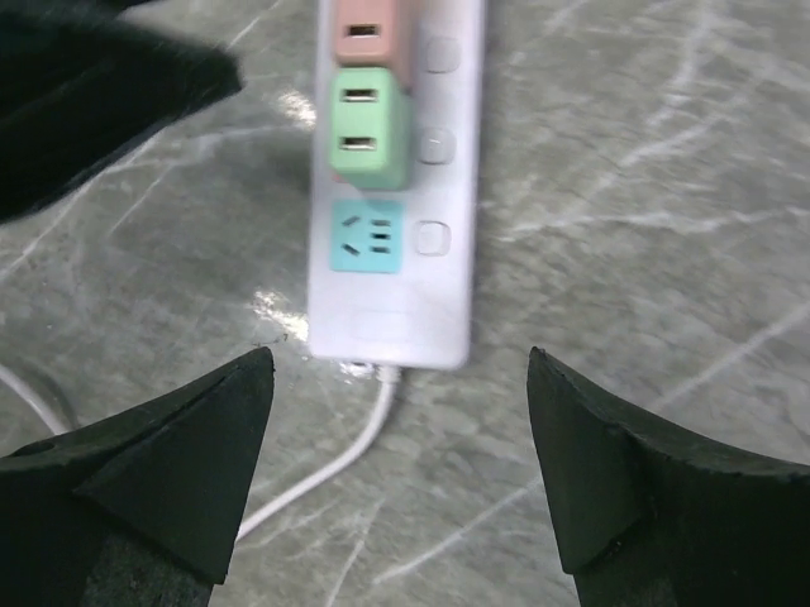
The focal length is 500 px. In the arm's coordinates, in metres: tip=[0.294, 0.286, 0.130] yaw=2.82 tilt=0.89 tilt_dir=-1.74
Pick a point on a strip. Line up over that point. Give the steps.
Strip: at (392, 323)
Where the gripper would land: (438, 340)
Error right in the picture ~ -0.022 m
Error up in the picture ~ 0.008 m
Picture right, in the arm's axes = (cos(yaw), sin(yaw)) = (cos(2.82), sin(2.82)) = (-0.949, 0.316)
Picture up, in the arm's axes = (-sin(yaw), cos(yaw)) = (-0.316, -0.949)
Move = error right * picture right + error up * picture up = -0.022 * (-0.949, 0.316) + 0.008 * (-0.316, -0.949) = (0.018, -0.015) m
Target = tip + move = (0.294, 0.286) + (0.018, -0.015) = (0.312, 0.271) m
Distance to move = sqrt(0.018**2 + (-0.015)**2) = 0.023 m
Already lined up (within 0.02 m)? 0.023 >= 0.02, so no
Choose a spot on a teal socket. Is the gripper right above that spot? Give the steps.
Teal socket: at (367, 238)
Where the gripper would land: (438, 340)
Error right in the picture ~ -0.033 m
Error up in the picture ~ 0.048 m
Picture right, in the arm's axes = (cos(yaw), sin(yaw)) = (cos(2.82), sin(2.82)) = (-0.949, 0.316)
Picture up, in the arm's axes = (-sin(yaw), cos(yaw)) = (-0.316, -0.949)
Move = error right * picture right + error up * picture up = -0.033 * (-0.949, 0.316) + 0.048 * (-0.316, -0.949) = (0.016, -0.056) m
Target = tip + move = (0.294, 0.286) + (0.016, -0.056) = (0.310, 0.230) m
Distance to move = sqrt(0.016**2 + (-0.056)**2) = 0.058 m
Lined up (within 0.02 m)? 0.058 >= 0.02, so no
